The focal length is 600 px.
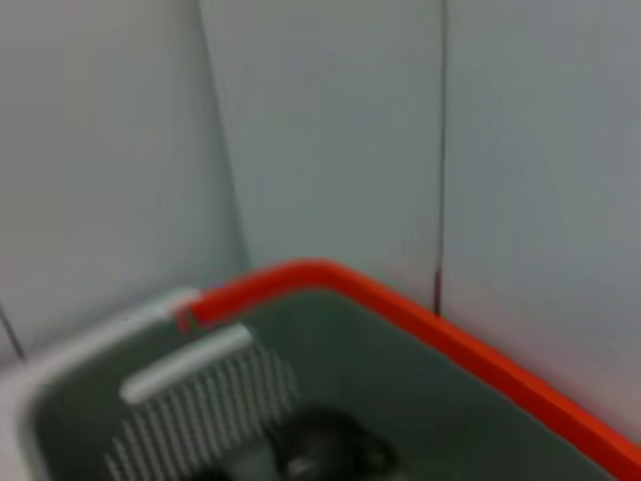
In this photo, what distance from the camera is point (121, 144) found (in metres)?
0.680

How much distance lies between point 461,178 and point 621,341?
13.3 centimetres

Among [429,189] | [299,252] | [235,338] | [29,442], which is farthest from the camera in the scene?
[299,252]

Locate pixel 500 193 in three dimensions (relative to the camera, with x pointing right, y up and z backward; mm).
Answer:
(105, 29, -367)

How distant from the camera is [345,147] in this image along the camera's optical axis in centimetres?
50.7

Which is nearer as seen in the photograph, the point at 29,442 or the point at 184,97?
the point at 29,442

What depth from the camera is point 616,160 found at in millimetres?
297

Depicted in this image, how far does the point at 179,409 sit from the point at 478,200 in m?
0.293

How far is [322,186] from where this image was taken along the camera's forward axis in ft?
1.870

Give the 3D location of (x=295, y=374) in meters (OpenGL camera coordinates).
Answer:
(-0.028, -0.119, -0.548)

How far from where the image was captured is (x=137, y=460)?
486mm

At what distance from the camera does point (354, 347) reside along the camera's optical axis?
1.714ft

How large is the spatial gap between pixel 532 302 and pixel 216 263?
0.529 metres

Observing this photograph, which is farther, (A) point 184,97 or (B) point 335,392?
(A) point 184,97

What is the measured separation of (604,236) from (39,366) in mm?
379

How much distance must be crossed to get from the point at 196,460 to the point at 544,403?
302 millimetres

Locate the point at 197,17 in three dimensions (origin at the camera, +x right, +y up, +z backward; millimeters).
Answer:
(-141, 246, -668)

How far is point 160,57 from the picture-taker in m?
0.665

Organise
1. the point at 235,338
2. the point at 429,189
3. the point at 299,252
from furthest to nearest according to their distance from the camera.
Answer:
the point at 299,252, the point at 235,338, the point at 429,189

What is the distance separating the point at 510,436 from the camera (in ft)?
1.326

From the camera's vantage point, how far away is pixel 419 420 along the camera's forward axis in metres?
0.488

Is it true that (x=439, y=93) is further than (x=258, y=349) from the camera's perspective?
No

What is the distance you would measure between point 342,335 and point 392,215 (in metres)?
0.118
